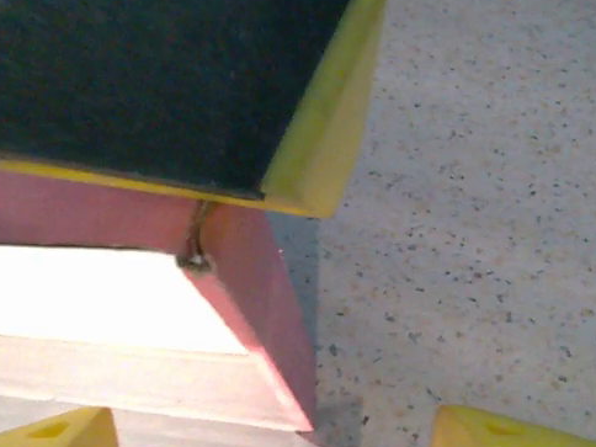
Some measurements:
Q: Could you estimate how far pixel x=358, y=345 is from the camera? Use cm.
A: 19.0
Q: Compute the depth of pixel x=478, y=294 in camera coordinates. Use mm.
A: 197
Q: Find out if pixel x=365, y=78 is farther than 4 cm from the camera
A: yes
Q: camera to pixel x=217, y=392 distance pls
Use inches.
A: 7.3
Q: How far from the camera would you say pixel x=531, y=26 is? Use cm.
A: 28.9
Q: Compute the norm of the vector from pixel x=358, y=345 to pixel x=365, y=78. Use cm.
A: 14.1
